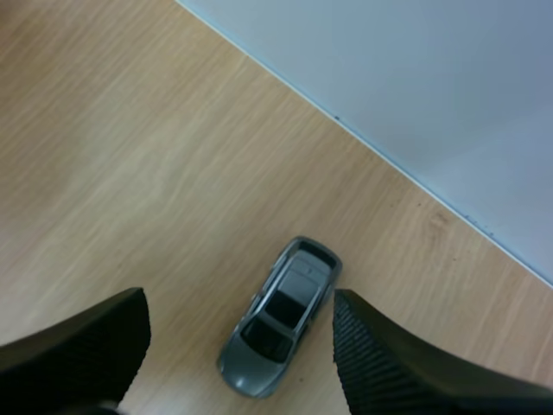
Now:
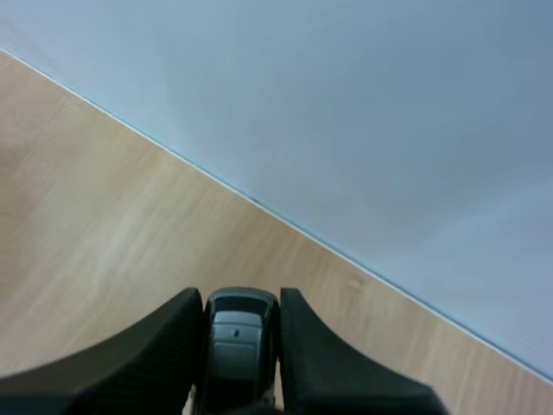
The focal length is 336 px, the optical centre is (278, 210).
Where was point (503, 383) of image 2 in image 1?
hidden
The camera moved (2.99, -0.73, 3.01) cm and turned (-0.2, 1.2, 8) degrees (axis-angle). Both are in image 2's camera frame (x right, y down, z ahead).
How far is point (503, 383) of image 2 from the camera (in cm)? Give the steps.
In image 1: hidden, so can't triangulate
Estimated depth ≈ 29.4 cm
